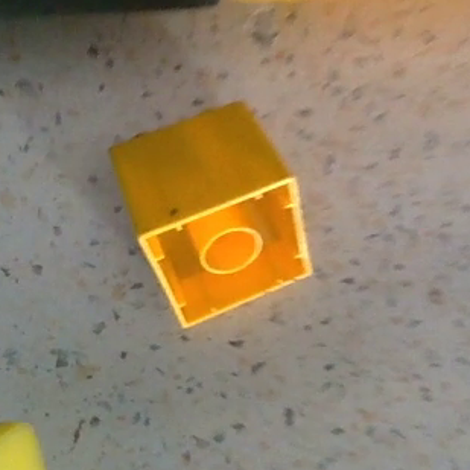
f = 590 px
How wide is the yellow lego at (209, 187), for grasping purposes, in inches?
1.2
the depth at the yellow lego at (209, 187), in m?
0.114
